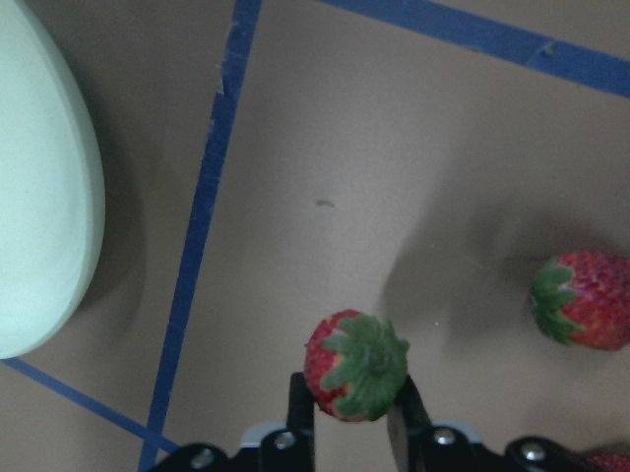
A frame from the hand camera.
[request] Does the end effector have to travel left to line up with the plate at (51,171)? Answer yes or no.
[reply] yes
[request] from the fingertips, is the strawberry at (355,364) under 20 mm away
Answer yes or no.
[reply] no
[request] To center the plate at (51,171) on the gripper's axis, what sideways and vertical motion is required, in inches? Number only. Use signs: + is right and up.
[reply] (-5, 3)
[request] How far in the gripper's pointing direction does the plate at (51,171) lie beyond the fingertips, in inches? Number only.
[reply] 2
